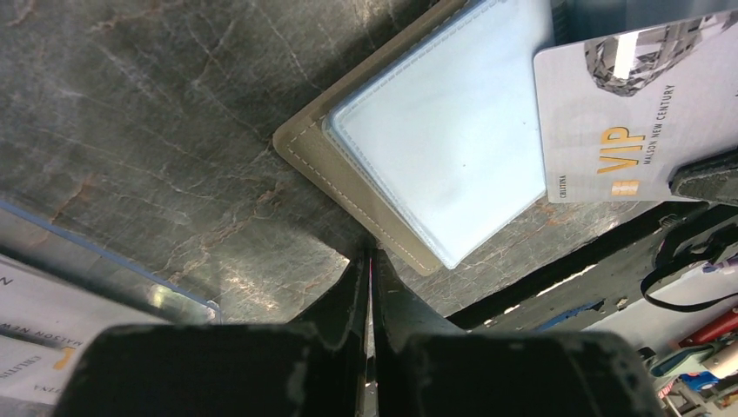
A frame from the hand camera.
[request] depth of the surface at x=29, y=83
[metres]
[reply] 0.074 metres
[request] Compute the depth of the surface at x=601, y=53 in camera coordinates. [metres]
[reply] 0.094 metres
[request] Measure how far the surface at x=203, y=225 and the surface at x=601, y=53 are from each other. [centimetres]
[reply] 11.9 centimetres
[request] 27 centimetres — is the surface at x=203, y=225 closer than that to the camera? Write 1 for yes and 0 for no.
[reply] 1
